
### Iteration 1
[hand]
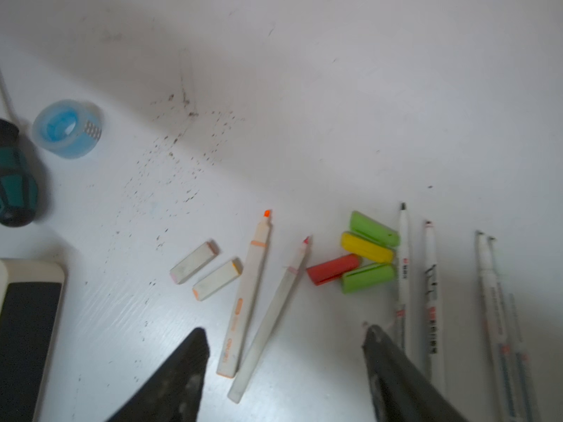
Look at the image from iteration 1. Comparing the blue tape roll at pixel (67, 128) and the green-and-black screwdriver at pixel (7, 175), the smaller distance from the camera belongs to the green-and-black screwdriver.

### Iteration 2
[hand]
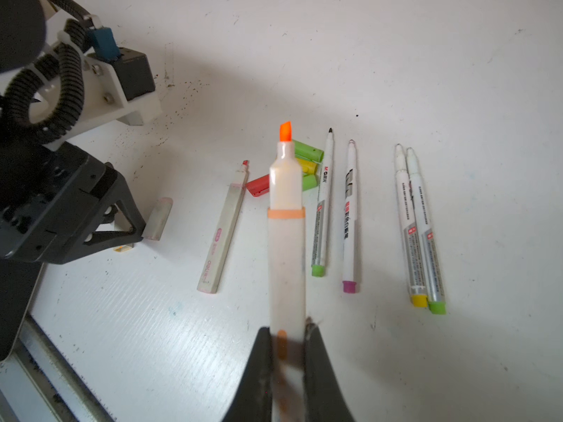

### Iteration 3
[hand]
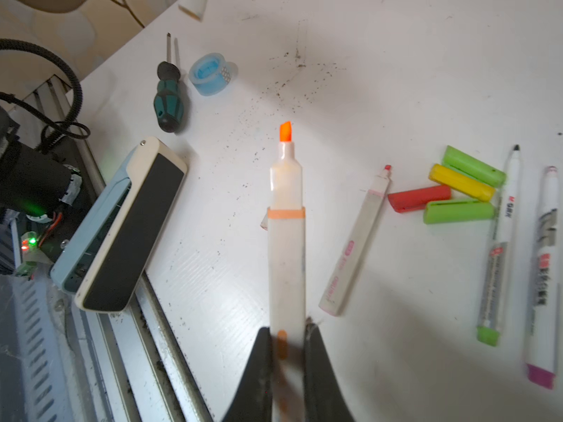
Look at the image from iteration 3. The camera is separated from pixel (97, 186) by 12 inches.

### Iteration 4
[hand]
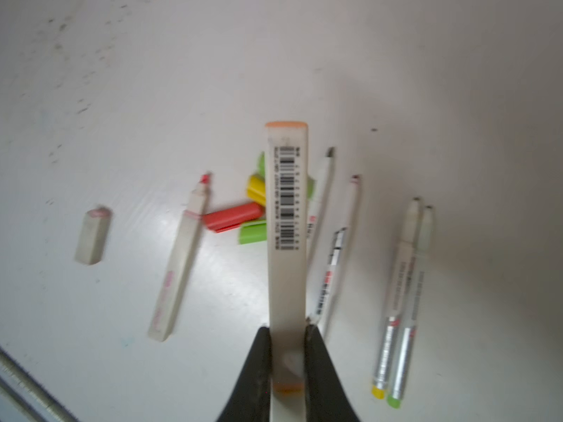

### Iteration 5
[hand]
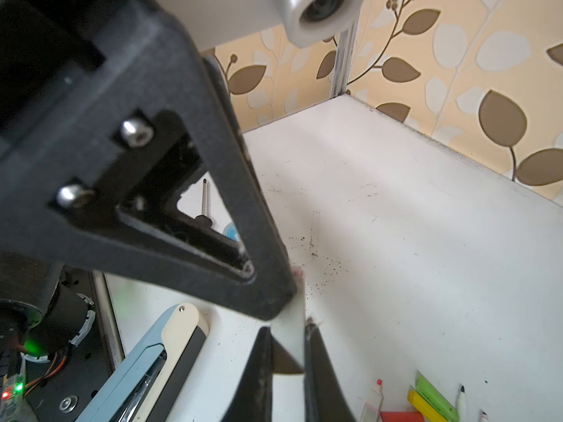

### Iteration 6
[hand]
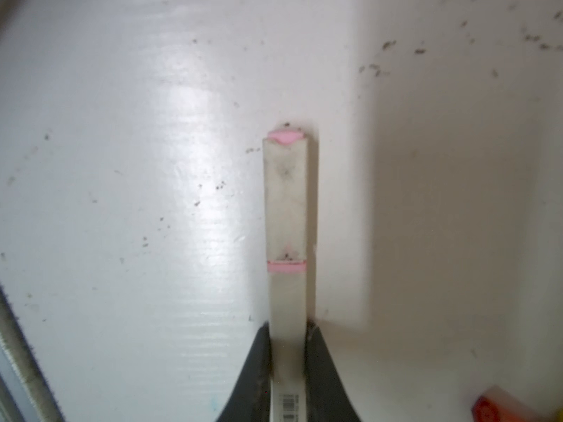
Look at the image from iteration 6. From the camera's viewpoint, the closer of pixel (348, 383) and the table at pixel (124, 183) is the table at pixel (124, 183).
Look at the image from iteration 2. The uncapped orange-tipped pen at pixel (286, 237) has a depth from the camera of 3 inches.
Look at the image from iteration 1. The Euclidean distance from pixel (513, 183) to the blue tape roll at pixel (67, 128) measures 17 inches.
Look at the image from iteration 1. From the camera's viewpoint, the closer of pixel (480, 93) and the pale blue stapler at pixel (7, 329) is the pale blue stapler at pixel (7, 329).
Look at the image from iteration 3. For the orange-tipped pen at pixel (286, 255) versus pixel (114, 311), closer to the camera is the orange-tipped pen at pixel (286, 255).
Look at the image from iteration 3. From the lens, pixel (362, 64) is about 10 inches away.
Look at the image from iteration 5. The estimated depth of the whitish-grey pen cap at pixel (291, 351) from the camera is 3 inches.
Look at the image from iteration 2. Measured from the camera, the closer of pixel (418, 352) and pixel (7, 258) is pixel (7, 258).
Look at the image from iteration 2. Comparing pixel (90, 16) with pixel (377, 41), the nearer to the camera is pixel (90, 16).
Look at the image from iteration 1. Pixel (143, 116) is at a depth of 10 inches.
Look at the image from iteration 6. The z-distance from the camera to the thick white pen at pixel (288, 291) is 3 inches.
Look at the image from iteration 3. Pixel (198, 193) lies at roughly 10 inches from the camera.
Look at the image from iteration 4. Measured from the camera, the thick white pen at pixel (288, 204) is 3 inches away.
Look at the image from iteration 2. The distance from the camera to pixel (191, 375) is 7 inches.
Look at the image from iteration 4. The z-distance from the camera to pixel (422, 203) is 6 inches.
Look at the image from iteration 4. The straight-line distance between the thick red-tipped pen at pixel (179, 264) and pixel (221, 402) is 4 inches.
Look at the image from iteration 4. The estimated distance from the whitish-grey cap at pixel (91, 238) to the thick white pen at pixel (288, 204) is 7 inches.
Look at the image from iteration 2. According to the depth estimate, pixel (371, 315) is 7 inches from the camera.
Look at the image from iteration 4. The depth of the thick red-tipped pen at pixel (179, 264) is 7 inches.
